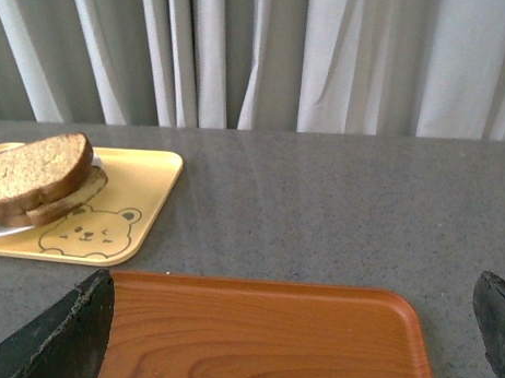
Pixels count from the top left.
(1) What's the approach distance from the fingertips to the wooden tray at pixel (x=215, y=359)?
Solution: It's 0.156m.
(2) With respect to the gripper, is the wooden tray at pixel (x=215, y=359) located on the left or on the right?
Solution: For the wooden tray at pixel (x=215, y=359), it's left.
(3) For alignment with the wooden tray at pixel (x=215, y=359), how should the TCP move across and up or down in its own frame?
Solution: Shift 0.042m to the left and 0.227m down.
